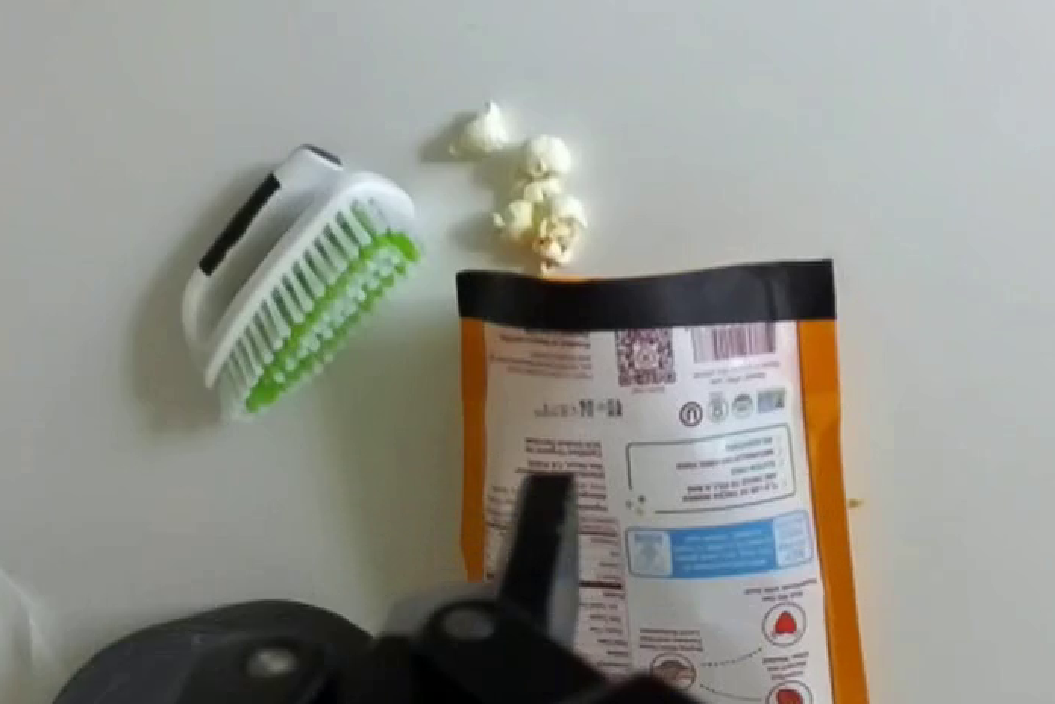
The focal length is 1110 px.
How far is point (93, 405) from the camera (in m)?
0.465
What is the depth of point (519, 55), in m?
0.407
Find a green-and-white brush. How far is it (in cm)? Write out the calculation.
Location: (305, 281)
Endpoints: (202, 375), (382, 176)
Span in pixels = √((382 − 202)² + (375 − 176)²) = 268 px
Real span ≈ 10.2 cm
Depth = focal length × real span / span in pixels = 1110 × 10.2 / 268 = 42.2 cm
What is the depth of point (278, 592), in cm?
43.7
